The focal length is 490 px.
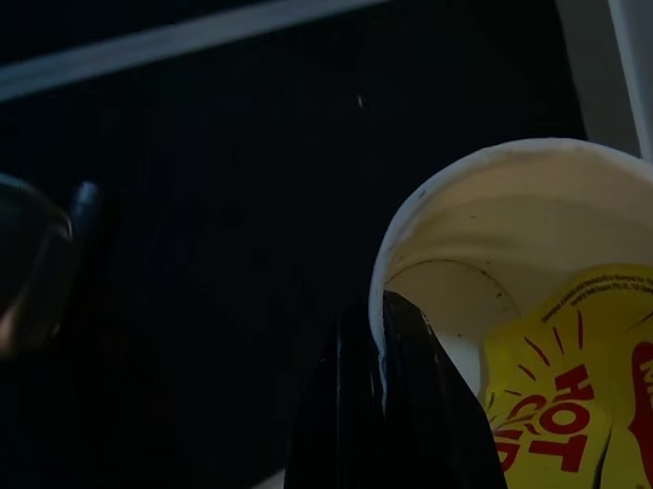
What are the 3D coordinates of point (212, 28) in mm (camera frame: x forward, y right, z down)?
(526, -124, -236)

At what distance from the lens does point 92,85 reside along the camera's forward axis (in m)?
0.500

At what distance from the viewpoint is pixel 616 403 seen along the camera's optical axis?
0.354 feet

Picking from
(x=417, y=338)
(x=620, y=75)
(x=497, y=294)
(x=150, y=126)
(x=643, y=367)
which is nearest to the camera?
(x=417, y=338)

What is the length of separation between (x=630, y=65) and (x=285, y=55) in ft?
1.624

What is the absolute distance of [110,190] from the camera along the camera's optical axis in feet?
1.683

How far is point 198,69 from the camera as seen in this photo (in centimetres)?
52.8

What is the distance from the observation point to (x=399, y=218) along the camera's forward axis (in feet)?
0.286

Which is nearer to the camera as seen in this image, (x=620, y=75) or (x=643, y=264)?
(x=643, y=264)

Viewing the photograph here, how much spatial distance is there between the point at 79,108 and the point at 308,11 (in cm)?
27.2

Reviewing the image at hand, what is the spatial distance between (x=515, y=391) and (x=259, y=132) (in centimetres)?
47.6

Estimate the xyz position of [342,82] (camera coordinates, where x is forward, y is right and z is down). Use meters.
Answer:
(0.578, 0.019, -0.193)

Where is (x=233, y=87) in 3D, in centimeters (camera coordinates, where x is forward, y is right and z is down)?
(54.2, -10.4, -17.5)

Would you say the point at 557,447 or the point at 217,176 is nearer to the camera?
the point at 557,447

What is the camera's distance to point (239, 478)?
1.968 ft

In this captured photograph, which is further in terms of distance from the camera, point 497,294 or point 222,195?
point 222,195

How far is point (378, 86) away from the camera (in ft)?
1.941

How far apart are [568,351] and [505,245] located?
0.030m

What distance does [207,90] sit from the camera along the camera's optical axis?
53.4 cm

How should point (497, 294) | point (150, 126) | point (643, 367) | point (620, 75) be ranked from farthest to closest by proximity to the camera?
point (620, 75)
point (150, 126)
point (497, 294)
point (643, 367)

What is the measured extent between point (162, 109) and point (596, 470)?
517 mm

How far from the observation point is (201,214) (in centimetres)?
54.9

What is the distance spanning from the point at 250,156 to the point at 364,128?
143mm
